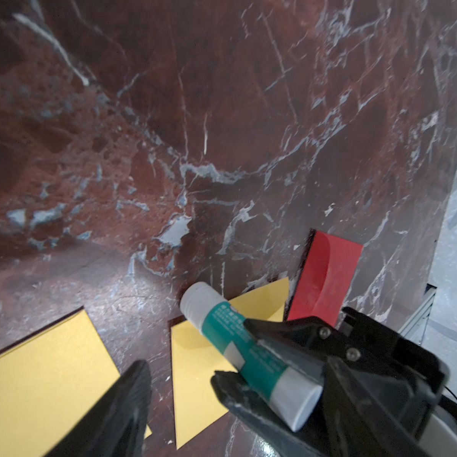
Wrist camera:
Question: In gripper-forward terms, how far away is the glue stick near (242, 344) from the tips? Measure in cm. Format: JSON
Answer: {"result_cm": 3}

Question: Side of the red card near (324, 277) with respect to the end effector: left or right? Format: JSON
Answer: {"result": "right"}

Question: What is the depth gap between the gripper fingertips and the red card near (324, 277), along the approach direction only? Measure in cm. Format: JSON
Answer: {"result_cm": 15}

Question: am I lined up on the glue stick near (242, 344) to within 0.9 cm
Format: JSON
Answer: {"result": false}

